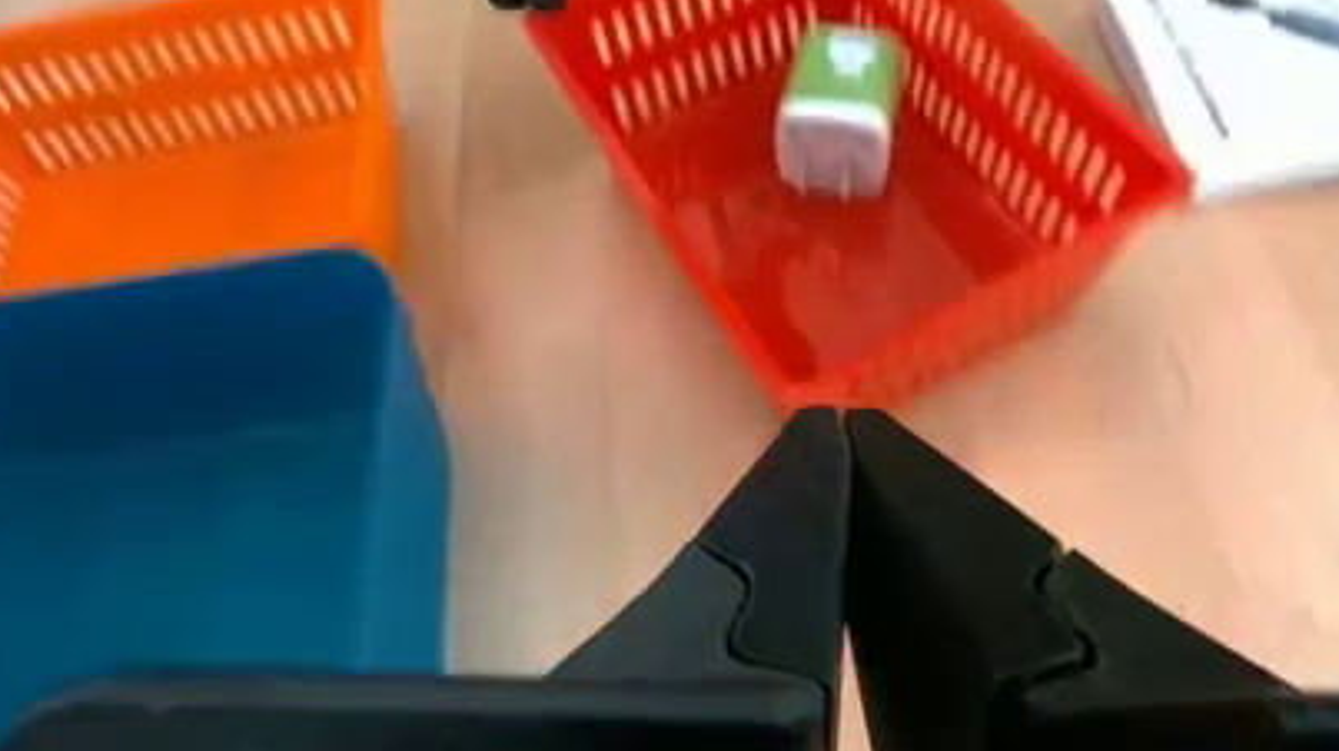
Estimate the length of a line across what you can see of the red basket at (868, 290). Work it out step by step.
Real size ≈ 11.6 cm
Opposite edges: (677, 248), (1010, 11)
Apparent size = √((1010 - 677)² + (248 - 11)²) = 409 px
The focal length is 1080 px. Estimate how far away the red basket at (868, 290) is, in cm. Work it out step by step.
Depth = focal length · real size / apparent size = 1080 · 11.6 / 409 = 30.6 cm
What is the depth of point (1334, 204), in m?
0.309
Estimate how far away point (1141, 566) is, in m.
0.253
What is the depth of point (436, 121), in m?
0.368
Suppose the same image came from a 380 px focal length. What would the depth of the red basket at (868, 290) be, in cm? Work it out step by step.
Depth = focal length · real size / apparent size = 380 · 11.6 / 409 = 10.8 cm
